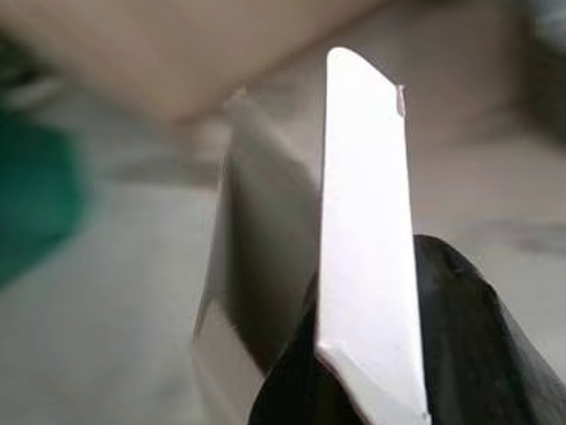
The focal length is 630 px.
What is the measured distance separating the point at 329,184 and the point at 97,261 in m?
0.841

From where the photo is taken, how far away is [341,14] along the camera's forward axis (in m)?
0.738

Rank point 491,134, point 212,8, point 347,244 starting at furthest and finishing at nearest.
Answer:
point 491,134 > point 212,8 > point 347,244

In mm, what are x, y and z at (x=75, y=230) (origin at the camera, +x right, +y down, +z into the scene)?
(-283, 25, 885)

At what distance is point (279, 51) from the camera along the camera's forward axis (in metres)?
0.745

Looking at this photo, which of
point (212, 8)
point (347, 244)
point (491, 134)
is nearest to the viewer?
point (347, 244)

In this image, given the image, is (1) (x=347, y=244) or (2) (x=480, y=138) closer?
(1) (x=347, y=244)

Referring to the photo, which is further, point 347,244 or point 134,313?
point 134,313

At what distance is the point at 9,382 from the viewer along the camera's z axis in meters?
0.871

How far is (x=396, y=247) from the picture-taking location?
0.070 metres

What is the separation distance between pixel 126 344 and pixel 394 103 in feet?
2.606

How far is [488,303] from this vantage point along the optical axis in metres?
0.065

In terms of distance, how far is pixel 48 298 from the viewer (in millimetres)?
883

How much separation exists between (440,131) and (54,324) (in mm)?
577

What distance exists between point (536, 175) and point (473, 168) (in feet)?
0.253

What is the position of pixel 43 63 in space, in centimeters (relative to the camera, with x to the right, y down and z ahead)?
(-33.2, -20.8, 90.2)

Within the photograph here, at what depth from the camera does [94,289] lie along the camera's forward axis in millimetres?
862

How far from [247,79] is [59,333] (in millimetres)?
427

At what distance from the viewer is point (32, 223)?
836mm

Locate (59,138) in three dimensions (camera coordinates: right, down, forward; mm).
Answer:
(-314, -104, 910)

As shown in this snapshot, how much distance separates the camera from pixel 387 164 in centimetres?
7.8

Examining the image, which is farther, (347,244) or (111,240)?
(111,240)
